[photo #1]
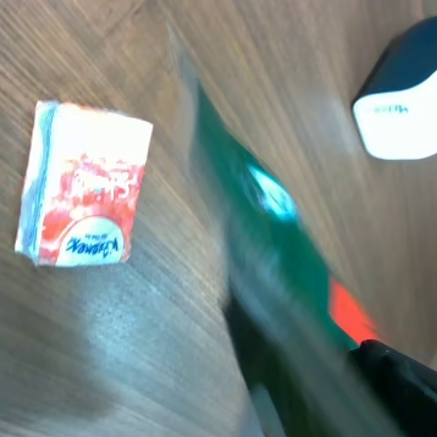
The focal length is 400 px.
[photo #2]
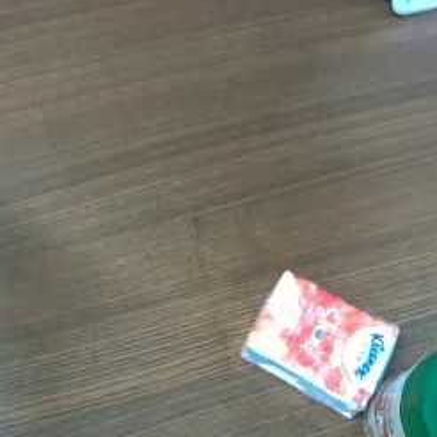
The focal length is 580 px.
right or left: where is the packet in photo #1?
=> left
